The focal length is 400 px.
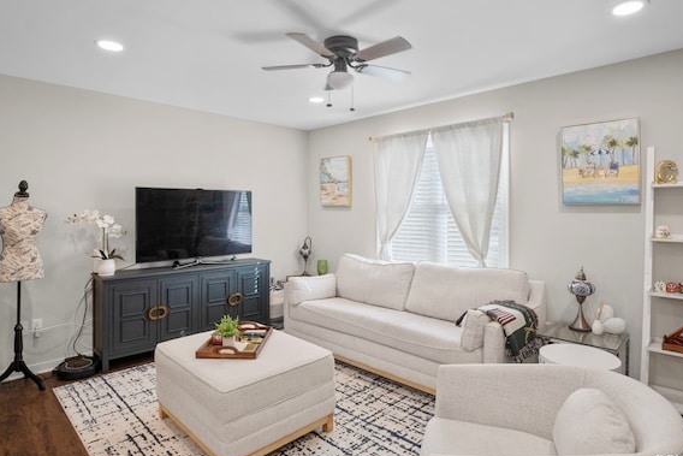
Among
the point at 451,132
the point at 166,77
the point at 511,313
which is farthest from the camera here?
the point at 451,132

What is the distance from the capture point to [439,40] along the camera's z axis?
2.61 m

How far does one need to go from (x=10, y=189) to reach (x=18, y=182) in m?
0.08

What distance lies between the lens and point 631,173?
2.92 meters

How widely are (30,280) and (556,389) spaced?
3983 mm

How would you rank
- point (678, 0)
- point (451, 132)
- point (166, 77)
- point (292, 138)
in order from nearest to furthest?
point (678, 0) < point (166, 77) < point (451, 132) < point (292, 138)

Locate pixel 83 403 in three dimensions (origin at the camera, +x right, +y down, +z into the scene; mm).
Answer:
(-1877, 1275, 2955)

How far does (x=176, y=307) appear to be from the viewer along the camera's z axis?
390 centimetres

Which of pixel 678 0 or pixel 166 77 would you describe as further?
pixel 166 77

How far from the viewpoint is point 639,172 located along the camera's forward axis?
2893 millimetres

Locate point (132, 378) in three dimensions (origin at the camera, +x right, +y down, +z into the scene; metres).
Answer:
(-1.75, 1.26, 3.40)

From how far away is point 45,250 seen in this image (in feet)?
11.6

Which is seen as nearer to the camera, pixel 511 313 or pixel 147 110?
pixel 511 313

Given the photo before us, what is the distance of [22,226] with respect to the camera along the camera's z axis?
3039 millimetres

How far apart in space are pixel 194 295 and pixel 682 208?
4119 mm

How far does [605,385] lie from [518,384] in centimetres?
33

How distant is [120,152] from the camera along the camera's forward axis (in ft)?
12.9

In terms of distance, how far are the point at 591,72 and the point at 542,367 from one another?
2.51 meters

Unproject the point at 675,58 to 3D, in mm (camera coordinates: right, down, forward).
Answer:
(2327, -1184, 2744)

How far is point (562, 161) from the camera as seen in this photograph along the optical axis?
326cm

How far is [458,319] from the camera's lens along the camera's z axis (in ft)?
10.4

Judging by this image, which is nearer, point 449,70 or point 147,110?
point 449,70

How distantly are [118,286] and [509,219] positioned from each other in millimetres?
3526
